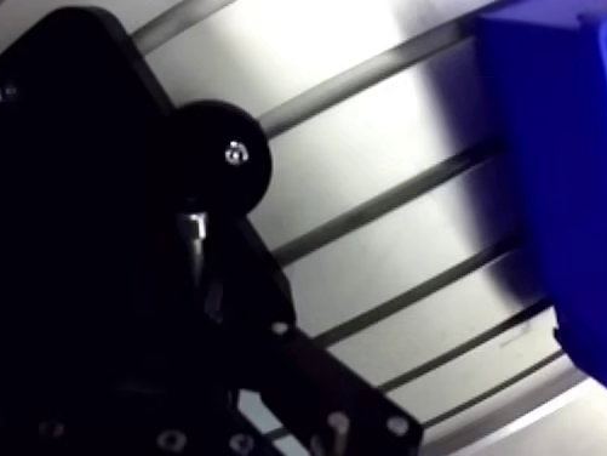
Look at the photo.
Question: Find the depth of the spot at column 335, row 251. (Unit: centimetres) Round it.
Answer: The depth is 19 cm.

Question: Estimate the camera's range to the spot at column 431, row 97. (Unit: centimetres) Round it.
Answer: I'd say 17 cm.

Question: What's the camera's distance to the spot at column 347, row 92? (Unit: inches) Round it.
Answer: Its depth is about 7 in.

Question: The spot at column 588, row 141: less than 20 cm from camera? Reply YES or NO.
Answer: YES

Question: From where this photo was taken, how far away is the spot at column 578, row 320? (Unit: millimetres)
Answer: Roughly 177 mm from the viewpoint.

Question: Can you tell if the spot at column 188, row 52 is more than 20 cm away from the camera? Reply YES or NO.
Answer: NO

